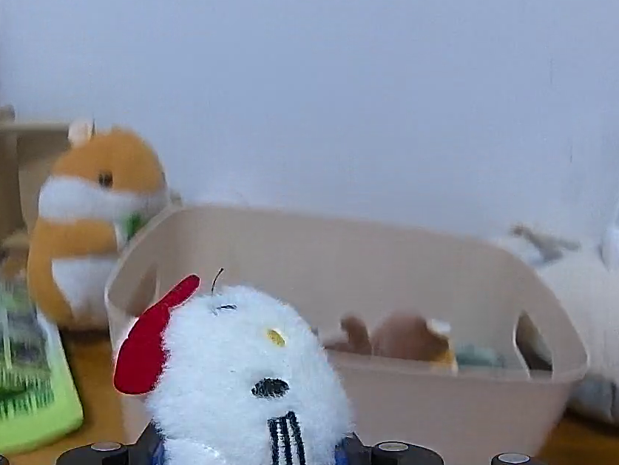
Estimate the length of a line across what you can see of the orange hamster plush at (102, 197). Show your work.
Physical span ≈ 16.6 cm
Endpoints: (45, 316), (134, 133)
Apparent span = √((134 − 45)² + (316 − 133)²) = 203 px
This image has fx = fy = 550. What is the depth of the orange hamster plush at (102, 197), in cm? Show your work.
Depth = focal length × physical span / apparent span = 550 × 16.6 / 203 = 45.0 cm
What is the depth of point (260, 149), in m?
0.612
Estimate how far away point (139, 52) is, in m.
0.575
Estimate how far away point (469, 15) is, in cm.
51.6
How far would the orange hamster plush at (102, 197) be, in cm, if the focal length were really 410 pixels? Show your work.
Depth = focal length × physical span / apparent span = 410 × 16.6 / 203 = 33.5 cm
